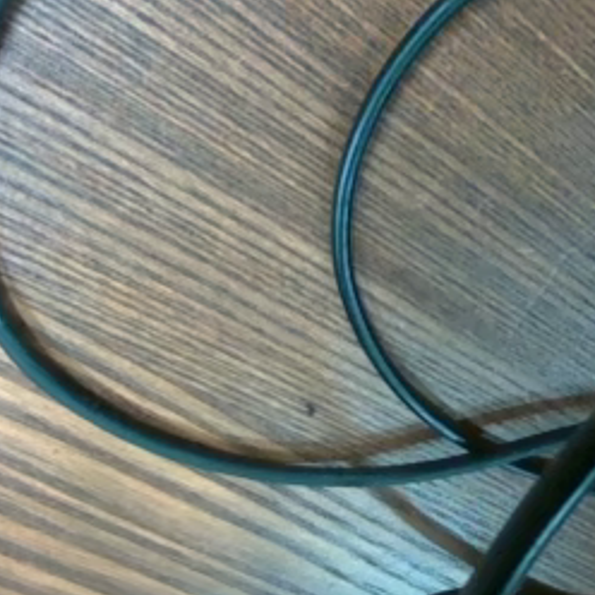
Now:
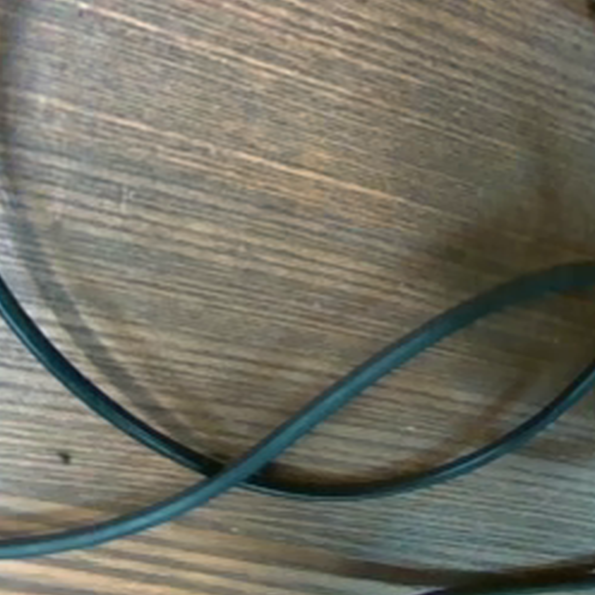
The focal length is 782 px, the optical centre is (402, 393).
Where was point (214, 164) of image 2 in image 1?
[569, 206]
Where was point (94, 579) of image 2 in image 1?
[276, 520]
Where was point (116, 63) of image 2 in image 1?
[540, 94]
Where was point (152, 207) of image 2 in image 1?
[500, 224]
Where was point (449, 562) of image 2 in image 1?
[563, 589]
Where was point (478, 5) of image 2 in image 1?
out of view
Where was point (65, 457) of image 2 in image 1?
[311, 409]
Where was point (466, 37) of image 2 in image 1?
out of view
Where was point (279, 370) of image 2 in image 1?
[523, 392]
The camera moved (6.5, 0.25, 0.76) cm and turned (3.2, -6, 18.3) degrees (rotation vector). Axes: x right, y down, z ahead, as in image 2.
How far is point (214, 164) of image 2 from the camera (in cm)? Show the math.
Same point in image 1: (569, 206)
Lens distortion: small
Corrected for the turn = (569, 206) rotated by (-3.2, 6, -18.3) degrees = (591, 191)
Parallax in x = 591 − 214 = 377 px
Pixels from centre = 591 − 402 = 189 px
Depth = (focal length × move right − pixels from centre × move ahead) ÷ parallax = (782 × 6.5 − 189 × 0.76) ÷ 377 = (5083 − 143.64) ÷ 377 = 4939.36 ÷ 377 = 13.1 cm
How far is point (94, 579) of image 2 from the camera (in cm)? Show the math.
Same point in image 1: (276, 520)
Lens distortion: small
Corrected for the turn = (276, 520) rotated by (-3.2, 6, -18.3) degrees = (410, 584)
Parallax in x = 410 − 94 = 316 px
Pixels from centre = 410 − 402 = 8 px
Depth = (focal length × move right − pixels from centre × move ahead) ÷ parallax = (782 × 6.5 − 8 × 0.76) ÷ 316 = (5083 − 6.08) ÷ 316 = 5076.92 ÷ 316 = 16.1 cm
